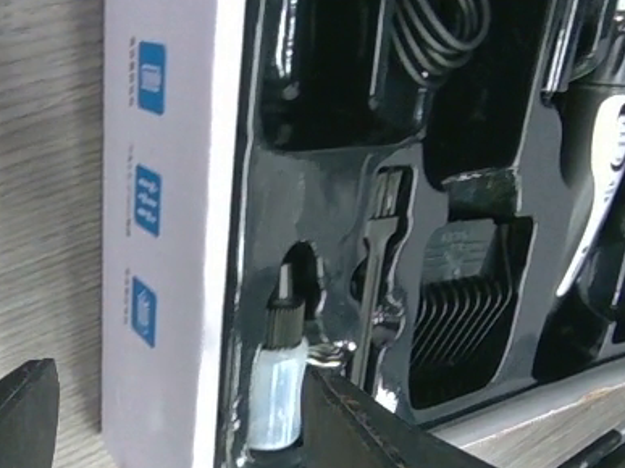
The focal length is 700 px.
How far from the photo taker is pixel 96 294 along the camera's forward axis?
0.201 m

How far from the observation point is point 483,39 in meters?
0.216

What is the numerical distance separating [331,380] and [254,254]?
0.048 m

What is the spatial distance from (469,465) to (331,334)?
10.5 centimetres

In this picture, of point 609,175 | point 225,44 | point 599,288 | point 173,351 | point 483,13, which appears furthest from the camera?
point 599,288

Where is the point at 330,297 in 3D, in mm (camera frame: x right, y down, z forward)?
(4, 17, 189)

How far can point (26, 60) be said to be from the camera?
0.170m

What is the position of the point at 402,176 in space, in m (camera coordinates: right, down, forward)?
(0.023, -0.015, 0.197)

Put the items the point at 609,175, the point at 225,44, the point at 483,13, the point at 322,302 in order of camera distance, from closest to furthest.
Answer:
the point at 225,44
the point at 322,302
the point at 483,13
the point at 609,175

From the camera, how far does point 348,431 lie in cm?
10.3

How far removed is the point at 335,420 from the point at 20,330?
11.6cm

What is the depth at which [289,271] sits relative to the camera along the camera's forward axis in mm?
179

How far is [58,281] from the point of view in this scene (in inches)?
7.56

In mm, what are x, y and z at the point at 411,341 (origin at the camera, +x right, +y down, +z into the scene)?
(30, 34, 223)

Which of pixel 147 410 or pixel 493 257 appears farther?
pixel 493 257

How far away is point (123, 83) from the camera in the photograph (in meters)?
0.173

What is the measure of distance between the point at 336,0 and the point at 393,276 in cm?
7.5

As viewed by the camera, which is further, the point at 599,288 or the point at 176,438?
the point at 599,288

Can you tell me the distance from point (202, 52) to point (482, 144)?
0.339 feet

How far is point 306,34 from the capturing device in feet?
0.599

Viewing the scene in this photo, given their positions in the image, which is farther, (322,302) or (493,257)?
(493,257)

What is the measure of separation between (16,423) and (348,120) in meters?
0.115

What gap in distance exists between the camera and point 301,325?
18.5 cm
